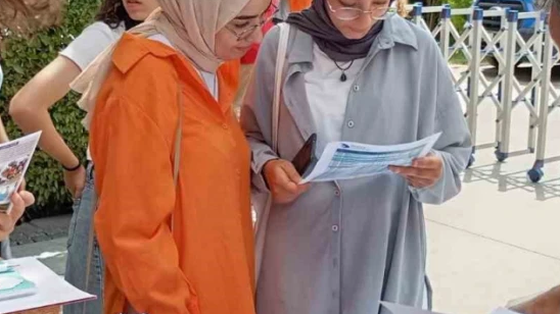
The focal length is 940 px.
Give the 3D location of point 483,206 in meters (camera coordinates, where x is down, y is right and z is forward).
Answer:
(0.35, 1.44, 6.64)

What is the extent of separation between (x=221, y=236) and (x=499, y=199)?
5.04 meters

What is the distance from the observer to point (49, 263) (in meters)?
5.16

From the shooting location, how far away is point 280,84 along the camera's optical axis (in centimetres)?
240

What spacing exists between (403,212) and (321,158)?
458 millimetres

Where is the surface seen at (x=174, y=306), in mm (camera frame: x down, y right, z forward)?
(317, -224, 1969)

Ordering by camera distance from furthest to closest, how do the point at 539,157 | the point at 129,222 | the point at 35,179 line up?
the point at 539,157 > the point at 35,179 > the point at 129,222

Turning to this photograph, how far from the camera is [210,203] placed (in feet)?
6.80

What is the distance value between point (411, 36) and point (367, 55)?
127 millimetres

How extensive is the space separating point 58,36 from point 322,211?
3932mm

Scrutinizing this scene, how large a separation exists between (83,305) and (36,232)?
353cm

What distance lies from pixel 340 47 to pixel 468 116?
584 cm

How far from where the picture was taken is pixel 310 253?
7.86 ft

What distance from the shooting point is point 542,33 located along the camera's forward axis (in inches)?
323

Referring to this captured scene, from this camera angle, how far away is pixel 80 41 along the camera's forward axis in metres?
3.36

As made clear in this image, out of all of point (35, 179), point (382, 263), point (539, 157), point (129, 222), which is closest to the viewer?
point (129, 222)

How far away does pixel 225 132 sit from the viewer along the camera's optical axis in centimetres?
215

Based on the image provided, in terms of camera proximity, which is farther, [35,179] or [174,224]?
[35,179]

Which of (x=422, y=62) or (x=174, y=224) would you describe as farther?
(x=422, y=62)

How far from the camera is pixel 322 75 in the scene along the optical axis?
2427 mm

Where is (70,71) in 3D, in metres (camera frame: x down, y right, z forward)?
(-0.31, -0.75, 3.34)

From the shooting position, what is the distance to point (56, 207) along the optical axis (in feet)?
20.6

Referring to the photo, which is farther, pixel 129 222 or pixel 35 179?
pixel 35 179
